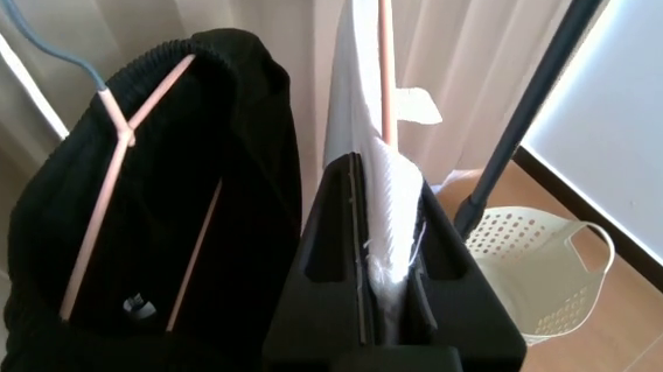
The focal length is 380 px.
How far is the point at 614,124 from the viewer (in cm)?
108.1

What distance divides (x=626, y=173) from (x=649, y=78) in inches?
11.46

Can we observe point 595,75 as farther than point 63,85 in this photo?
Yes

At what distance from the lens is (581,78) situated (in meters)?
1.111

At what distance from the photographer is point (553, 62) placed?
0.243 meters

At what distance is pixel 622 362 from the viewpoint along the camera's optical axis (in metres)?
1.039

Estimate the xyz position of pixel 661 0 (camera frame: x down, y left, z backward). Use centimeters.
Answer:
(-44.7, -79.4, -87.3)

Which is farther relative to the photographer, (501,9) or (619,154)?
(619,154)

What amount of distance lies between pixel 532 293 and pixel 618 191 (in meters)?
0.445

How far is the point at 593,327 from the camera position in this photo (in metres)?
1.110

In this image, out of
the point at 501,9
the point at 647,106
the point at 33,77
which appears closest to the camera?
the point at 33,77

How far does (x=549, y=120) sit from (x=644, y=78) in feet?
1.049

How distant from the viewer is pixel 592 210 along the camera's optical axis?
1243 millimetres

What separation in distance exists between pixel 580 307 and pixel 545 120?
67.1 centimetres

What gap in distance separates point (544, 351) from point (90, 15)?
1.288m

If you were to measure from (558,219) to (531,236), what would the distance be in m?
0.096

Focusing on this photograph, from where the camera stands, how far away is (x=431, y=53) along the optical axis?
723mm

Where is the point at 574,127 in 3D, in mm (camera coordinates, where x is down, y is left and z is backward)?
(-191, -795, -1195)

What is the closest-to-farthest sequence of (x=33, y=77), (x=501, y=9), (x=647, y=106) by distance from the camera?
(x=33, y=77) → (x=501, y=9) → (x=647, y=106)

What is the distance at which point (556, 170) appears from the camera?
132.4cm

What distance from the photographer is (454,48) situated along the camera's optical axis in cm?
74.3

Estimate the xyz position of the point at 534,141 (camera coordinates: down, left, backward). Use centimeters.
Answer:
(-16.4, -74.9, -136.0)

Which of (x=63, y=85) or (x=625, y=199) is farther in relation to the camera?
(x=625, y=199)
